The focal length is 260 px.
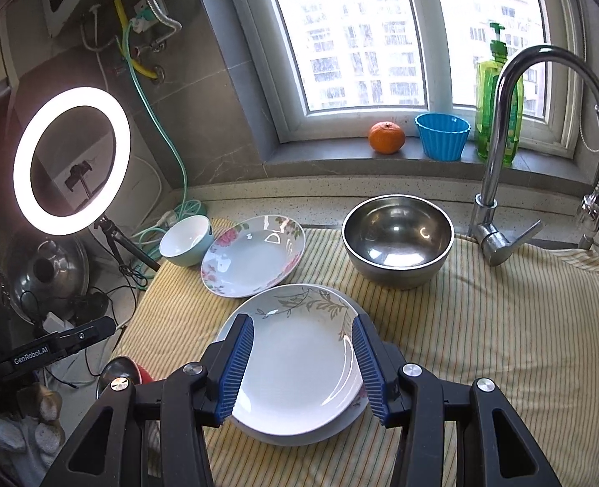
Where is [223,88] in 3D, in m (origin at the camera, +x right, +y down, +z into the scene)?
(-0.157, -0.323, 0.447)

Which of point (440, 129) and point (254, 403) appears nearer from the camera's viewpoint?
point (254, 403)

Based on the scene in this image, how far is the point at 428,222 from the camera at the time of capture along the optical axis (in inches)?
12.66

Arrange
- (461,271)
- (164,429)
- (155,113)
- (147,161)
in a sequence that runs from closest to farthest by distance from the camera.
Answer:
(164,429) < (461,271) < (155,113) < (147,161)

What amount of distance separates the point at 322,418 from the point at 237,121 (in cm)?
54.9

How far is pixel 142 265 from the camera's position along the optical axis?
0.527 metres

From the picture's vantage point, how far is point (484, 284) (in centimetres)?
28.4

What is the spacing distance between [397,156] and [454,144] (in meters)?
0.121

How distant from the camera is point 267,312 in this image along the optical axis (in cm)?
32.6

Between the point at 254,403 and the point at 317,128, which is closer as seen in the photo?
the point at 254,403

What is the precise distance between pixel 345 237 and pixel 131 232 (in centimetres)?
60.1

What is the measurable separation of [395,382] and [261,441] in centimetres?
25.3

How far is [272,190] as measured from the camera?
1.991 feet

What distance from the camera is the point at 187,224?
480 mm

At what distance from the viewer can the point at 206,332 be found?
35.4 cm

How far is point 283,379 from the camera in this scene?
0.261 metres

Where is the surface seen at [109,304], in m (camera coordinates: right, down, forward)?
(-0.479, 0.148, 0.506)

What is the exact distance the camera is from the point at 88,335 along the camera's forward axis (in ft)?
0.527

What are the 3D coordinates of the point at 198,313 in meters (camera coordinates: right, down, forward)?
(-0.162, 0.111, 0.380)

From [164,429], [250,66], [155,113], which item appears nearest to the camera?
[164,429]

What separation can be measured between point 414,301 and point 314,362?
149 mm

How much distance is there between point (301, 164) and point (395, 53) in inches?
13.39

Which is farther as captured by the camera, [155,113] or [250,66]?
[155,113]
